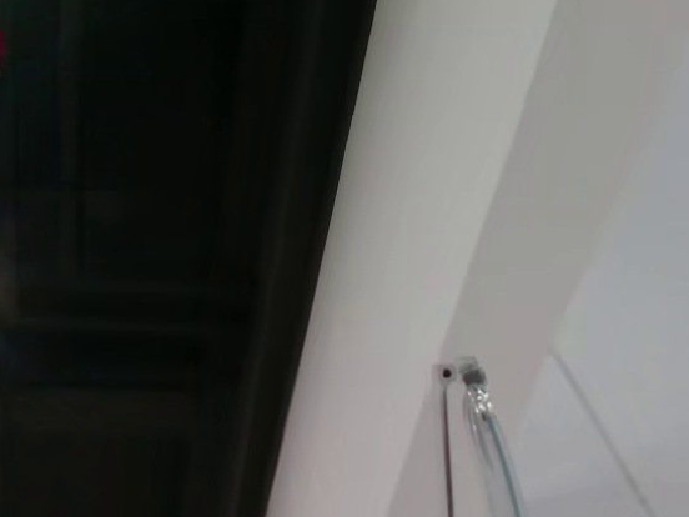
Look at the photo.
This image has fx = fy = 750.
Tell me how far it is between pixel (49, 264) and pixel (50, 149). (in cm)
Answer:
47 cm.
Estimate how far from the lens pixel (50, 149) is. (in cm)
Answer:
266 cm.
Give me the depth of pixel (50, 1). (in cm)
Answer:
242 cm.
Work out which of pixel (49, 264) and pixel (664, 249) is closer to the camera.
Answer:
Pixel (664, 249).
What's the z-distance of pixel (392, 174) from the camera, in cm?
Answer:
181 cm.
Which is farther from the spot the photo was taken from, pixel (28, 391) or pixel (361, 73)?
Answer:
Pixel (28, 391).
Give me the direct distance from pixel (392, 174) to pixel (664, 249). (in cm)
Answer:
120 cm.
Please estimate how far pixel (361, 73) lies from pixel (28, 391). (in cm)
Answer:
200 cm.
